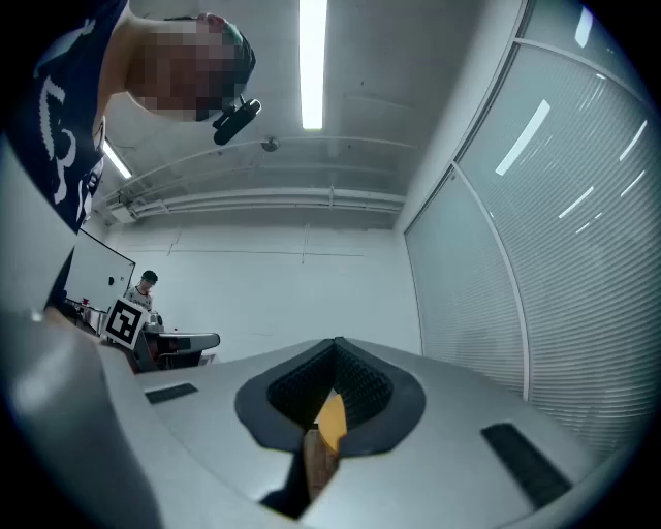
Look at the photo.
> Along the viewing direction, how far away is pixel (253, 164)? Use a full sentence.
In this image, the depth of pixel (253, 164) is roughly 219.1cm.
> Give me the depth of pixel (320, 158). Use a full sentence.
Pixel (320, 158) is at a depth of 220.7cm.
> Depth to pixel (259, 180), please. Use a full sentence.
Seen from the camera, pixel (259, 180) lies at a depth of 240.5cm.
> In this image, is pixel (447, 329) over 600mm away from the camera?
Yes.
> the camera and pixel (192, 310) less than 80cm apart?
No.
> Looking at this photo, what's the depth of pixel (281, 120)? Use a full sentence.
Pixel (281, 120) sits 156.6cm from the camera.
